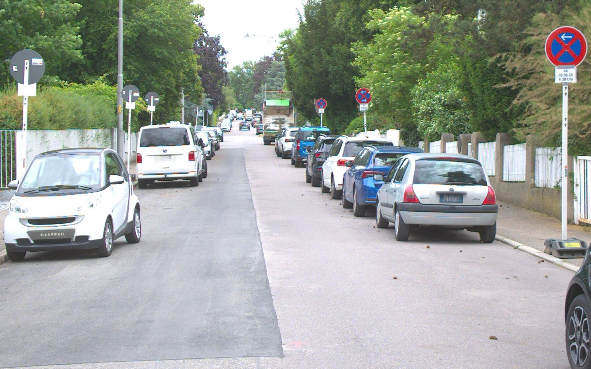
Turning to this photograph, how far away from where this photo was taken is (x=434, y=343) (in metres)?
9.11

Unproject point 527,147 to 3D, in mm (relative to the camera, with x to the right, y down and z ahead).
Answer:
(5250, -843, 25557)

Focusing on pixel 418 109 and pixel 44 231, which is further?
pixel 418 109

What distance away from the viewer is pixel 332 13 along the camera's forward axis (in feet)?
245

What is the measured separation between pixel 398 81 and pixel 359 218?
16791 millimetres

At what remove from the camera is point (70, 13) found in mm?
43412

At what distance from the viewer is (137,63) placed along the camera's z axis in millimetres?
52683

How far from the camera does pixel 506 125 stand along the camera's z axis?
2778 centimetres

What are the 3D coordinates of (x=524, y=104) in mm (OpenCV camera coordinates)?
(4476, -1562, 22082)

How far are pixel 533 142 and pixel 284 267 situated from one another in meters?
9.57

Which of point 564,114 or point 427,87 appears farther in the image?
point 427,87

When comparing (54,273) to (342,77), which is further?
(342,77)

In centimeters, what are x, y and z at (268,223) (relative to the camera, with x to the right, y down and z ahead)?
(-51, 72, 2103)

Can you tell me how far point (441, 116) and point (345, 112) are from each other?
39494 millimetres

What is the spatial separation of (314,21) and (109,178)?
6246cm

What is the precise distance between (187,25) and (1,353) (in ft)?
150

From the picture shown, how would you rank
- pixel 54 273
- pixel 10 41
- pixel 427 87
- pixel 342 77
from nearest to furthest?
pixel 54 273, pixel 427 87, pixel 10 41, pixel 342 77

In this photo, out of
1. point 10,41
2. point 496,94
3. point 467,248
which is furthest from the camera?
point 10,41

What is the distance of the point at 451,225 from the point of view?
17.7 metres

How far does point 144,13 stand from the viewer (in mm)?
52939

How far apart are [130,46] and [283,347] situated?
44.8m

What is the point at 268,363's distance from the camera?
26.5ft

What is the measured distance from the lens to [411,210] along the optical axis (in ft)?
58.4
